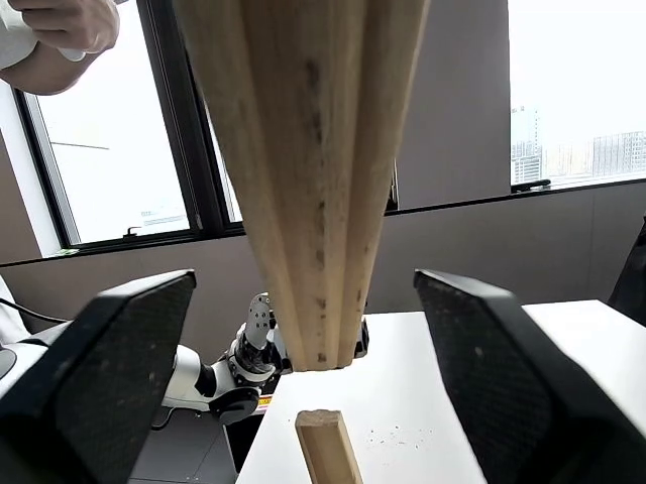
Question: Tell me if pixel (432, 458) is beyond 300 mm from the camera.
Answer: yes

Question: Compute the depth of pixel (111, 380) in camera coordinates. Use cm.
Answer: 6.3 cm

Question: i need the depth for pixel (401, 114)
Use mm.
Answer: 70 mm

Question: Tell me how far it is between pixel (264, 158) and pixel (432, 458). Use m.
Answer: 0.511 m

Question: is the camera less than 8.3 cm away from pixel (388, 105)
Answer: yes

